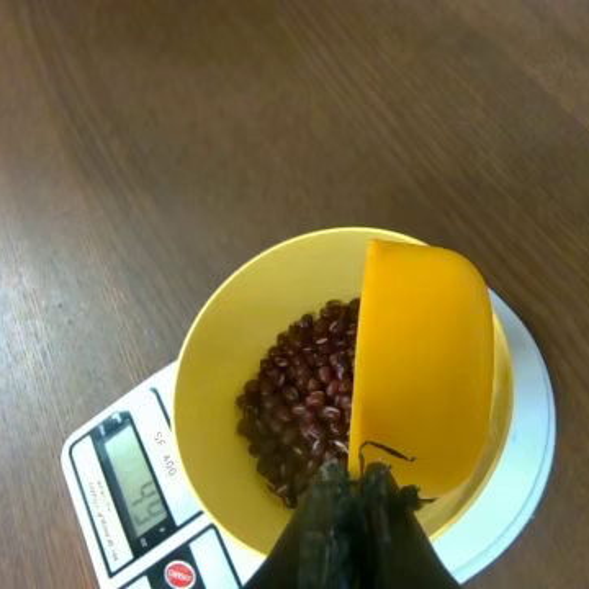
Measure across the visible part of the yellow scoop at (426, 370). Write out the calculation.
True size ~ 2.9 cm
Edge pixels: (355, 364), (492, 376)
Apparent size = sqrt((492 - 355)**2 + (376 - 364)**2) = 138 px
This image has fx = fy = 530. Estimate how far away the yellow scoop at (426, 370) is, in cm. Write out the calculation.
Distance from the camera = focal length * true size / apparent size = 530 * 2.9 / 138 = 11.1 cm
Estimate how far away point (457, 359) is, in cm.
10.9
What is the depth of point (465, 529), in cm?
19.9
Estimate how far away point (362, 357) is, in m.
0.106
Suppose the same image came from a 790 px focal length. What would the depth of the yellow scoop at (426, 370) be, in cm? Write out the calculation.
Distance from the camera = focal length * true size / apparent size = 790 * 2.9 / 138 = 16.6 cm
